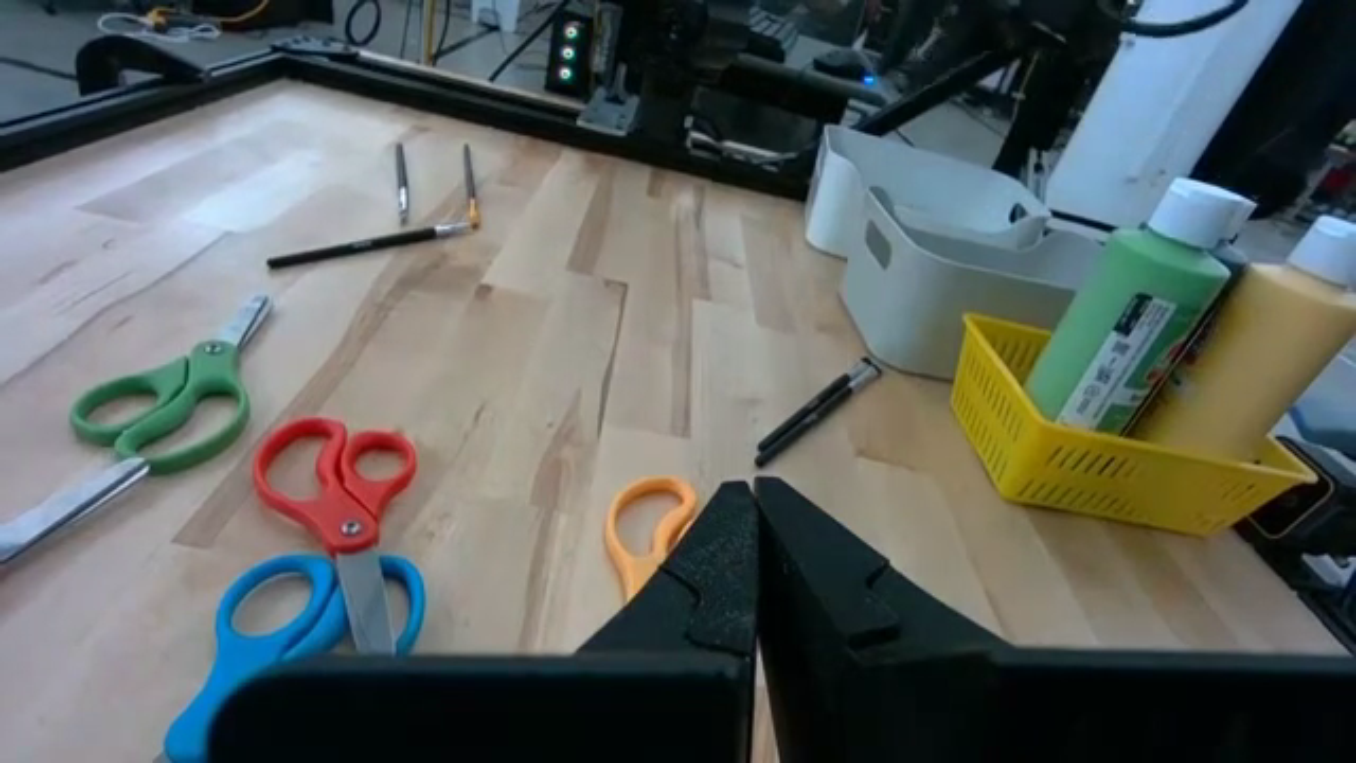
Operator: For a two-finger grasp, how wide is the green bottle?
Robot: about 0.05 m
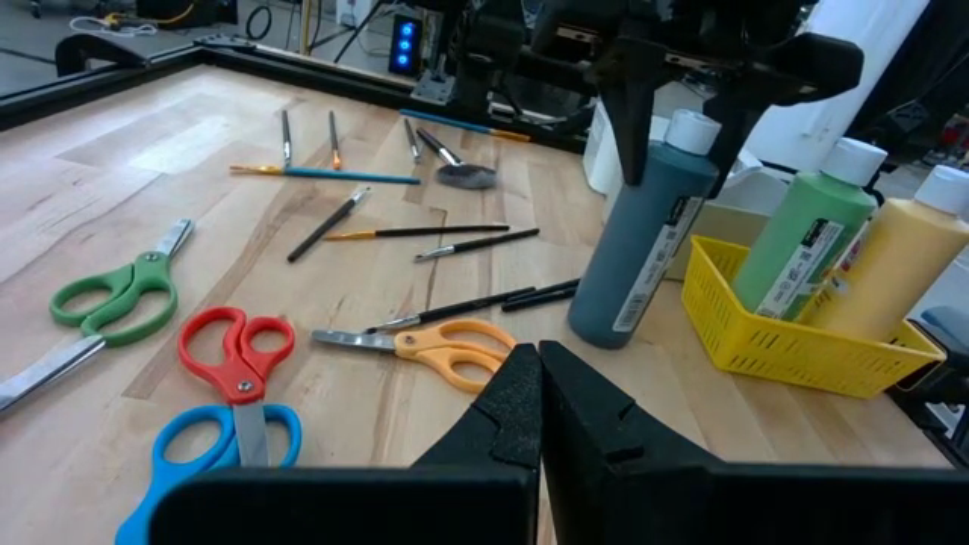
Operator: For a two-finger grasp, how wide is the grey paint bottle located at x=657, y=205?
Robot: about 0.04 m
